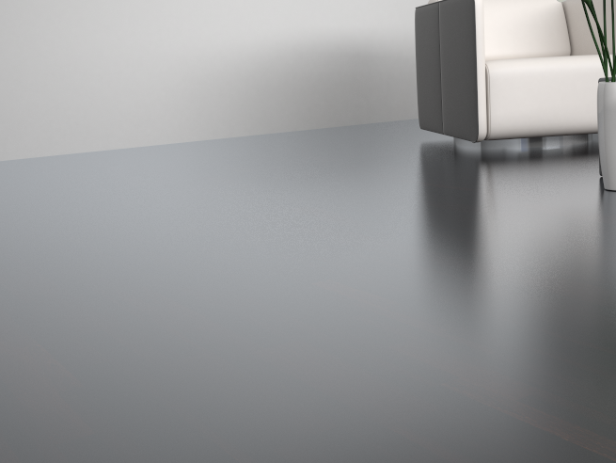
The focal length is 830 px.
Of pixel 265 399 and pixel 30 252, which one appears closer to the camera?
pixel 265 399

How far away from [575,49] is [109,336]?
3212mm

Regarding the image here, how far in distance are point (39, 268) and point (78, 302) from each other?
33 centimetres

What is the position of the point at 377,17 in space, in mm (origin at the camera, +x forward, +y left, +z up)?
(5271, -452, 1388)

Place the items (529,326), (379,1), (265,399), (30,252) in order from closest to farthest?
(265,399), (529,326), (30,252), (379,1)

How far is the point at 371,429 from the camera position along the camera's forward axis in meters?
0.94

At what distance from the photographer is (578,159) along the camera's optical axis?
10.1ft

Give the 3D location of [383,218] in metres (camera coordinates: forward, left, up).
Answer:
(2.14, -0.19, 0.03)

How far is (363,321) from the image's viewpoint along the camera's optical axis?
132cm

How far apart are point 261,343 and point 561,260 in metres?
0.69

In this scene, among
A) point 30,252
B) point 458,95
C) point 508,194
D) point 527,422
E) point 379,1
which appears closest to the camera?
point 527,422

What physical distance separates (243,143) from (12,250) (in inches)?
98.9

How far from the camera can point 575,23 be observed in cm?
387

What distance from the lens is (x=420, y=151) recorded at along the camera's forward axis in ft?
11.8

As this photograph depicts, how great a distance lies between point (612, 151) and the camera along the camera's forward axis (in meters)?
2.32

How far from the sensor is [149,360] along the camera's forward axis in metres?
1.19

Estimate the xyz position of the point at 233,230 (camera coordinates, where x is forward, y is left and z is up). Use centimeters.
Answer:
(209, 19, 0)

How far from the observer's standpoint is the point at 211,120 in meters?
4.74

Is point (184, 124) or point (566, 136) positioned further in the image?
point (184, 124)

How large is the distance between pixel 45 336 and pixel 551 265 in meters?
0.92

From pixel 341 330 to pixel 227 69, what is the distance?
367 cm

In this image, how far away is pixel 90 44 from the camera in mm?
4295

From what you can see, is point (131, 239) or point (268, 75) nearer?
point (131, 239)
